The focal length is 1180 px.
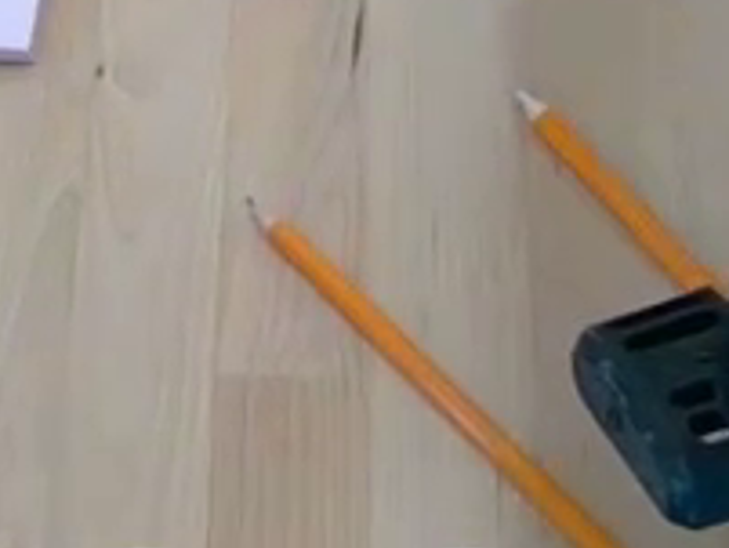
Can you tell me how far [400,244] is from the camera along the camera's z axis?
1.239 ft

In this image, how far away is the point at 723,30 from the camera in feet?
1.357

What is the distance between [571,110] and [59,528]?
0.208 metres

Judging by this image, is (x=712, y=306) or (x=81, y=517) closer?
(x=712, y=306)

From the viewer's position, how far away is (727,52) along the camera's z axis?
409 millimetres

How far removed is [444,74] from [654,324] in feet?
0.509

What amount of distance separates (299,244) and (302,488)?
0.259 ft

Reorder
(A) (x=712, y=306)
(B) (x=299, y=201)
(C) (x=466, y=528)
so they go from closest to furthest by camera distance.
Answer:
(A) (x=712, y=306)
(C) (x=466, y=528)
(B) (x=299, y=201)

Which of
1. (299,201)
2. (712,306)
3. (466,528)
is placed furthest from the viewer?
(299,201)

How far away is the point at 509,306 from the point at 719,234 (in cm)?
6.7

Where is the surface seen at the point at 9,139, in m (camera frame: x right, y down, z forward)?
(-0.122, -0.046, 0.398)

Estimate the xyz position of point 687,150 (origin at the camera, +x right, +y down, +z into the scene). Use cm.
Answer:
(9.8, -3.7, 39.2)

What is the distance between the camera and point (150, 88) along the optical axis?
40.7 cm

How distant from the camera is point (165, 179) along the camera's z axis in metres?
0.390

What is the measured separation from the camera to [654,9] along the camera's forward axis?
418 mm

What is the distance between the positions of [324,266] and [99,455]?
9.0 cm

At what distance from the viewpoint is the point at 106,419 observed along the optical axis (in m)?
0.350

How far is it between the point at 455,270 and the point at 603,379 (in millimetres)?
106

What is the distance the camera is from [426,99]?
1.323 feet

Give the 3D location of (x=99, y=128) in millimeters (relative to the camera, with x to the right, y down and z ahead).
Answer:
(-90, -49, 400)

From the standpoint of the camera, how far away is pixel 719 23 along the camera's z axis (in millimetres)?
415
